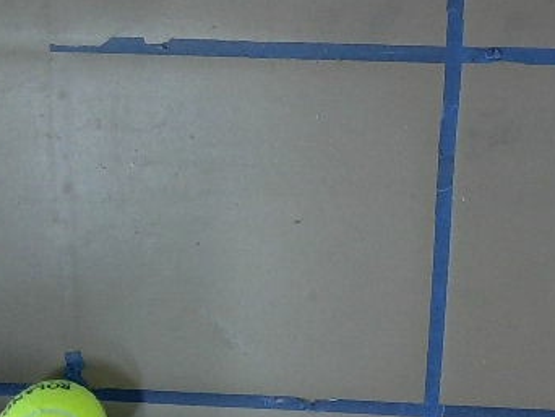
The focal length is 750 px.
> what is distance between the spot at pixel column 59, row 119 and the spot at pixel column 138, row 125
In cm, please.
5.1
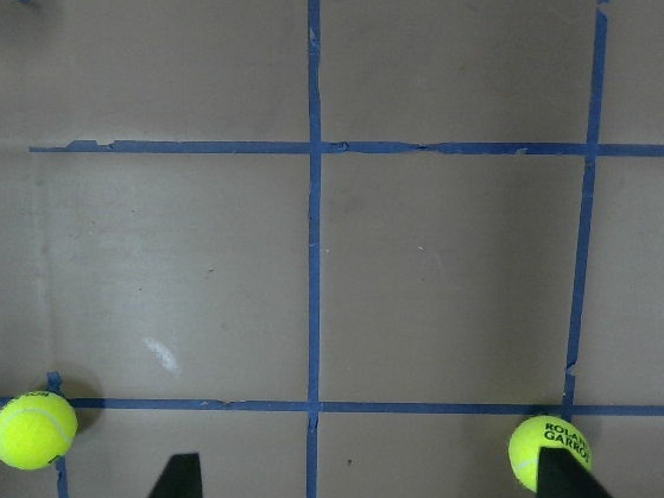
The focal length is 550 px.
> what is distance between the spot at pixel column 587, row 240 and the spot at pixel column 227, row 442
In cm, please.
38.1
